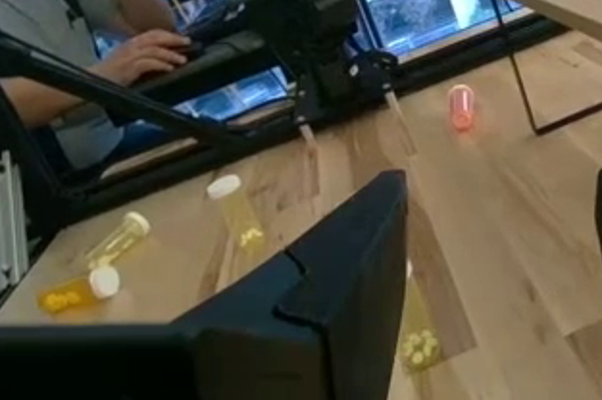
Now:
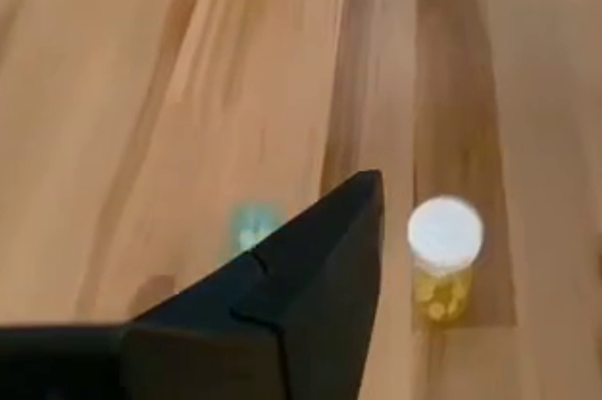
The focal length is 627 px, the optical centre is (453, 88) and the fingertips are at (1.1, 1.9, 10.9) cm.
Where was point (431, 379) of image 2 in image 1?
out of view
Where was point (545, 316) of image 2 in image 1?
[495, 332]
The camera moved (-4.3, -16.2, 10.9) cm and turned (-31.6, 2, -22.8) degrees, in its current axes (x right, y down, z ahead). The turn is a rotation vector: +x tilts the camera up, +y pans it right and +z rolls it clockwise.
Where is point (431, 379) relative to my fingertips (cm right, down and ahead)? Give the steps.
Match in image 1: out of view, so can't triangulate
Depth ≈ 24.5 cm
Right of the camera = (x - centre x) * depth / focal length = (431 - 453) * 24.5 / 627 = -0.9 cm
Down from the camera = (y - centre y) * depth / focal length = (379 - 88) * 24.5 / 627 = 11.4 cm
Offset = (right, down, depth) - fingertips = (-0.9, 11.4, 24.5) - (1.1, 1.9, 10.9) = (-2.0, 9.5, 13.6) cm
Is that point where the fingertips would close? no
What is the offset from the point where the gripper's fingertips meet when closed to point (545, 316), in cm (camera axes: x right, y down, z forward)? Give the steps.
Match in image 1: (495, 332)
Lens distortion: small
Without the rotation = (495, 332) rotated by (31.6, -2, 22.8) degrees = (446, -25)
Parallax in y = -25 - 316 = -341 px
Pixels from centre = -25 - 88 = -113 px
Depth = (focal length * move down - pixels from centre * move ahead) / parallax = (627 * (-16.2) - (-113) * 10.9) / (-341) = (-10157.4 - (-1231.7)) / (-341) = -8925.7 / (-341) = 26.2 cm
Right of the camera = (x - centre x) * depth / focal length = (545 - 453) * 26.2 / 627 = 3.8 cm
Down from the camera = (y - centre y) * depth / focal length = (316 - 88) * 26.2 / 627 = 9.5 cm
Offset = (right, down, depth) - fingertips = (3.8, 9.5, 26.2) - (1.1, 1.9, 10.9) = (2.7, 7.6, 15.3) cm
Is that point where the fingertips would close? no
